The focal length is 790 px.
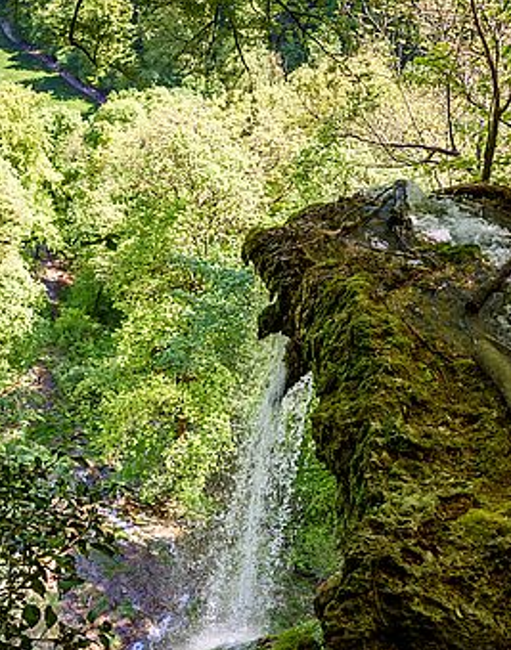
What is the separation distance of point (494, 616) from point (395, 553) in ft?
1.17

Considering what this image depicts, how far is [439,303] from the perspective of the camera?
155 inches

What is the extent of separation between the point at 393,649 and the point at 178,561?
14.7 m

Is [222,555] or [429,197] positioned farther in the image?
[222,555]

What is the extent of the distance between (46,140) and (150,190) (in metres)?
10.5

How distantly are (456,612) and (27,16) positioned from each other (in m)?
5.81

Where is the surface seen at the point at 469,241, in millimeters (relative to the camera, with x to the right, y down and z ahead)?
(1214, -474, 4449)

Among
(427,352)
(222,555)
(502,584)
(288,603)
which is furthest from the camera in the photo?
(222,555)

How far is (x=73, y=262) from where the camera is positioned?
26.3 m

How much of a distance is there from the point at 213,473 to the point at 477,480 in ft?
42.9

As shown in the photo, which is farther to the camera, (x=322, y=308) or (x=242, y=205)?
(x=242, y=205)

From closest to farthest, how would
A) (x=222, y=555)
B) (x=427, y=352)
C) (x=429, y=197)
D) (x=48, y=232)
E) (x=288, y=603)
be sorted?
(x=427, y=352) → (x=429, y=197) → (x=288, y=603) → (x=222, y=555) → (x=48, y=232)

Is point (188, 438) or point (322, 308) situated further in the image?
point (188, 438)

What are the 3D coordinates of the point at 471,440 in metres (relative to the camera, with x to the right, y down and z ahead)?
(0.86, 0.46, 3.20)

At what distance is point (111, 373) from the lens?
53.7ft

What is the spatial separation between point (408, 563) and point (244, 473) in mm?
12060

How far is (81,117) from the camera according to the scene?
115ft

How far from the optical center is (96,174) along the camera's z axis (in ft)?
80.7

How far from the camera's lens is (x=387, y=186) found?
17.1ft

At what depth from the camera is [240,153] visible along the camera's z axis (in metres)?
18.8

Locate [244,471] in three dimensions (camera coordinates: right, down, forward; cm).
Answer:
(-21, 261, 1452)

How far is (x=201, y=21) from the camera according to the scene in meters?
5.41

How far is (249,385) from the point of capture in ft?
47.0
